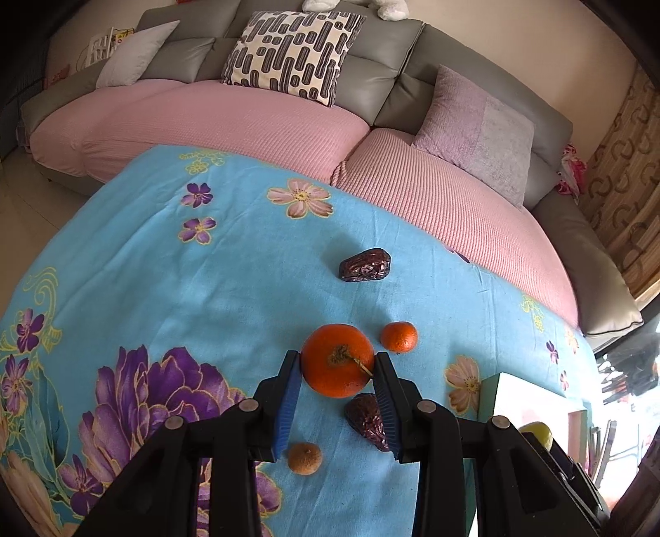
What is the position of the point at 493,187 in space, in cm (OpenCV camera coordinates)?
(47.0, -30.8, 59.6)

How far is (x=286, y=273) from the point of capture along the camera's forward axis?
0.817 ft

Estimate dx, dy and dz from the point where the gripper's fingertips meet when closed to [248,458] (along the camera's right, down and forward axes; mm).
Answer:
(-22, 9, -77)

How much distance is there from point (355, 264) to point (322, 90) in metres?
0.644

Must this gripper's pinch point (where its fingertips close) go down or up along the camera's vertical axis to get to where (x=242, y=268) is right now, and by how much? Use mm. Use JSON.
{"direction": "up", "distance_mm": 57}

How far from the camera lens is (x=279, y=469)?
0.152 m

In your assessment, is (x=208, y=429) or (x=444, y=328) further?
(x=444, y=328)

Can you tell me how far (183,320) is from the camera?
0.189m

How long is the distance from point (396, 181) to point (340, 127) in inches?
11.02

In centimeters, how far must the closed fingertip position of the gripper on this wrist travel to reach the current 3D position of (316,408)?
8.4

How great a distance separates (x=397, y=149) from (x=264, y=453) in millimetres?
667

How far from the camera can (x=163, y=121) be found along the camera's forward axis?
0.375m

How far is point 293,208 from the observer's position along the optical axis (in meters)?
0.303

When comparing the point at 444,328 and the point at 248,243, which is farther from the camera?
the point at 444,328

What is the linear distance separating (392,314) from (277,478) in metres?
0.194

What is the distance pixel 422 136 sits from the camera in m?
0.579

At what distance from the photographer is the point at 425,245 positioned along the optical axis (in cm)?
34.0

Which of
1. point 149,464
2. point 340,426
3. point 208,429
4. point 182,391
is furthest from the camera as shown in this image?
point 340,426

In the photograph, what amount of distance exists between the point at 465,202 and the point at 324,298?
42.3 centimetres

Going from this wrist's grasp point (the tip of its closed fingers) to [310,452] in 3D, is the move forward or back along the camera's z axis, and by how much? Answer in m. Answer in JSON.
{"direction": "forward", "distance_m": 0.021}

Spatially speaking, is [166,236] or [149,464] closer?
[149,464]

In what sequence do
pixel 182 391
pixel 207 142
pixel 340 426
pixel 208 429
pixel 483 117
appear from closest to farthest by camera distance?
pixel 208 429 < pixel 182 391 < pixel 340 426 < pixel 207 142 < pixel 483 117

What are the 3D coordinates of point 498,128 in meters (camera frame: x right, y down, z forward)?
(0.496, -0.493, 0.526)

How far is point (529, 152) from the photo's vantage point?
0.564m

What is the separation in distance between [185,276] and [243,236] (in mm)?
76

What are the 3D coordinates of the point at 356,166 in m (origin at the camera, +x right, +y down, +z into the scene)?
(0.044, -0.250, 0.463)

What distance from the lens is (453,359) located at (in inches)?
10.07
